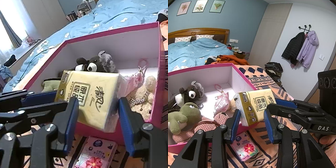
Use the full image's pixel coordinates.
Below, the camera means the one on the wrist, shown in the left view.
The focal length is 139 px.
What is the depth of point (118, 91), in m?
0.116
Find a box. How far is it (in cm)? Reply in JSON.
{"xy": [159, 69], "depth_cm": 17.8}
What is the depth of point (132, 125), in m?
0.079
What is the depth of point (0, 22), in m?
2.021
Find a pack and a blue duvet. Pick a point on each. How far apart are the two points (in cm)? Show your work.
Pack: at (91, 99), depth ≈ 12.2 cm
Blue duvet: at (148, 4), depth ≈ 117.0 cm
Gap across the image ≈ 79.6 cm
Depth gap = 117.0 − 12.2 = 104.8 cm
Total distance = √(gap across the image² + depth gap²) = √(79.6² + 104.8²) = 131.6 cm
